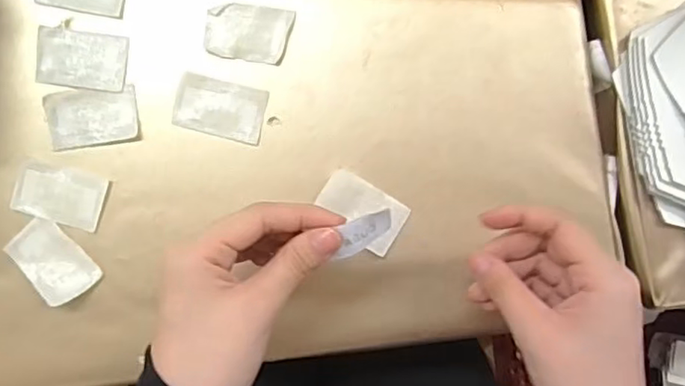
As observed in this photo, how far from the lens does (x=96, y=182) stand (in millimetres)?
366

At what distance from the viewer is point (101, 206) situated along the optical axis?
36.7cm

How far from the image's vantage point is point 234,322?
0.27 m

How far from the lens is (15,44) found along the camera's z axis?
364mm

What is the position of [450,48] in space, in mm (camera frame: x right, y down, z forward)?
(68, -91, 372)

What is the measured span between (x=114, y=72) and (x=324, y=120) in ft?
0.43

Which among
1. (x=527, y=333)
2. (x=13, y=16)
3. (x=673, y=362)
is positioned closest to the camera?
(x=527, y=333)

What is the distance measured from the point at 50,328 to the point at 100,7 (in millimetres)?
202

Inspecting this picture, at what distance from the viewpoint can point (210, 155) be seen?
14.50 inches

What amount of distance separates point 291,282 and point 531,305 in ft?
0.40

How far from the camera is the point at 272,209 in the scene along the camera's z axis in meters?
0.28

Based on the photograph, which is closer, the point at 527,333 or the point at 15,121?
the point at 527,333

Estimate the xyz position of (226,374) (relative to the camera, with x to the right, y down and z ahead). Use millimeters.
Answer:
(-52, 81, 263)

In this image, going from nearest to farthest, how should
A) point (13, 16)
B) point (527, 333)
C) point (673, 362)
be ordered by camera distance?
point (527, 333), point (13, 16), point (673, 362)

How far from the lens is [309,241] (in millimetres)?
288

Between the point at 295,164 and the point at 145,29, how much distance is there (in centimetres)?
12.5

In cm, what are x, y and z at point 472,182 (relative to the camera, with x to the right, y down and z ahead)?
(8.2, -0.6, 37.1)

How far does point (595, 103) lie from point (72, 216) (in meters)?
0.34

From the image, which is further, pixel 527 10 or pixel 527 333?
pixel 527 10

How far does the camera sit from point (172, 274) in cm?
27.2

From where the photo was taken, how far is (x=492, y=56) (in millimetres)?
373

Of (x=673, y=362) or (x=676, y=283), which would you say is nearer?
(x=676, y=283)

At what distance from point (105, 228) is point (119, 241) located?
12 mm
